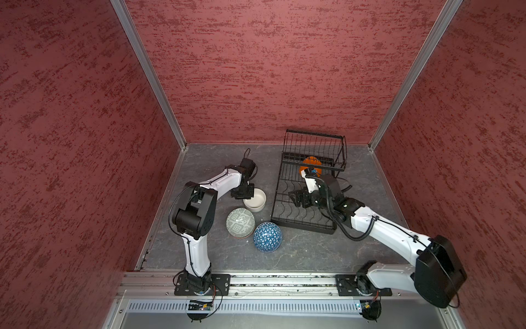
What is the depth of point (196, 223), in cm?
51.1
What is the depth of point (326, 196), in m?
0.63
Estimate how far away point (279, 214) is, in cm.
92.3
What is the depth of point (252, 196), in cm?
87.8
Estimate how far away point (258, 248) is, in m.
0.78
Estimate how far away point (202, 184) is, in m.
0.56
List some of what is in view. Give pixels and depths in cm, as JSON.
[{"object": "green patterned ceramic bowl", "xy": [241, 222], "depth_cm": 87.0}, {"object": "blue patterned ceramic bowl", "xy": [267, 236], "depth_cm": 84.5}]
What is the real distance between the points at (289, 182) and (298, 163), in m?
0.23
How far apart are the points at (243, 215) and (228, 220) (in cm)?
7.4
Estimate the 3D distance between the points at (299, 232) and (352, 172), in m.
0.47
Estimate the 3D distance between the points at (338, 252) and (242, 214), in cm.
44.0
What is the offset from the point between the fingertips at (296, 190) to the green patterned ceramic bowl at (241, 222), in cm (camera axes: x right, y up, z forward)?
-23.8, -14.4, 3.3
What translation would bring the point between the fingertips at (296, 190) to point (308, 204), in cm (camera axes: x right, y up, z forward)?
3.1, -3.7, -9.3
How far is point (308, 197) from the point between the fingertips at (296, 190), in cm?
10.6
